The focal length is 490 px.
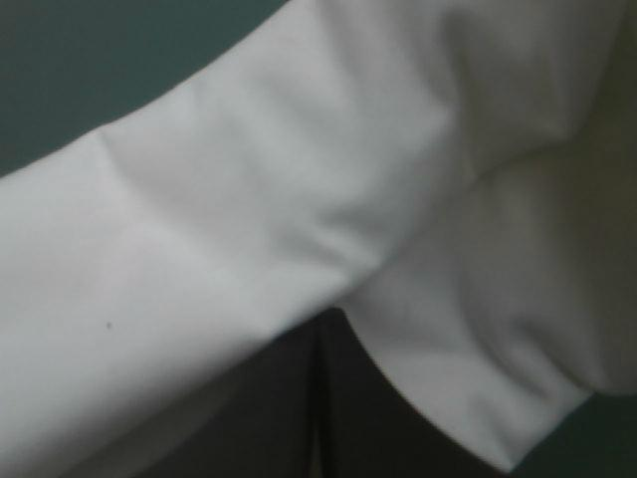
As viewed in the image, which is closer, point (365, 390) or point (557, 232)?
point (365, 390)

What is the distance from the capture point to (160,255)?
0.127m

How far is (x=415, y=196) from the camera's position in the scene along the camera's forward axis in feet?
0.468

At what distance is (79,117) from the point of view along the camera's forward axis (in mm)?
133

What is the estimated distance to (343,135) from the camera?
138 millimetres

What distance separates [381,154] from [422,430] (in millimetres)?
84

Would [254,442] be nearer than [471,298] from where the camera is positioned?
Yes

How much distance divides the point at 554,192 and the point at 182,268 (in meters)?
0.116

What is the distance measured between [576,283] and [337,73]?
9.6cm

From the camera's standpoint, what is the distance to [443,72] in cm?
14.6

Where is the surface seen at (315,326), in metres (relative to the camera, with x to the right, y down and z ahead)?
(0.000, 0.024, 0.105)

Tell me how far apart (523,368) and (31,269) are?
0.445 feet

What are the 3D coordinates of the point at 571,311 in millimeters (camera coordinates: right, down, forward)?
(76, 29, 148)

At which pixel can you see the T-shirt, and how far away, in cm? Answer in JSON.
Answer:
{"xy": [250, 199], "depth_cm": 13.2}

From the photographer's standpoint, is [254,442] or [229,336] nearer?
[254,442]

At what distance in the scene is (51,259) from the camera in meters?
0.125

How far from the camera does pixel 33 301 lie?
0.122 m

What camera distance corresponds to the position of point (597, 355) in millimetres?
147
